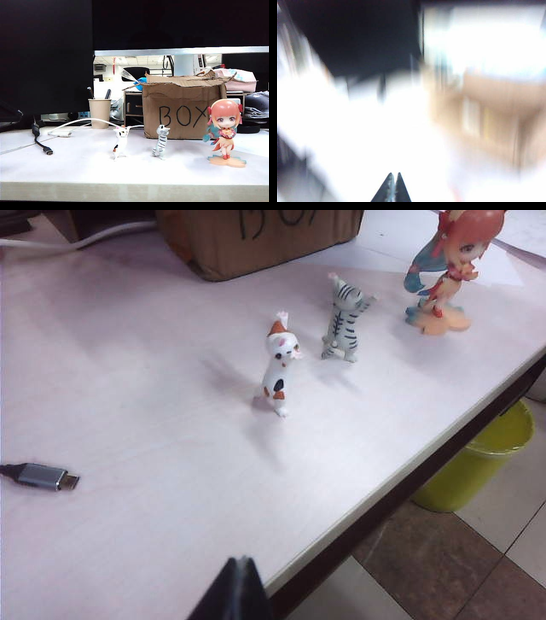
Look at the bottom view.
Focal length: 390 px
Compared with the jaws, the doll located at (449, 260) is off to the right.
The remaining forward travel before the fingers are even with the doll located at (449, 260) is 0.231 meters.
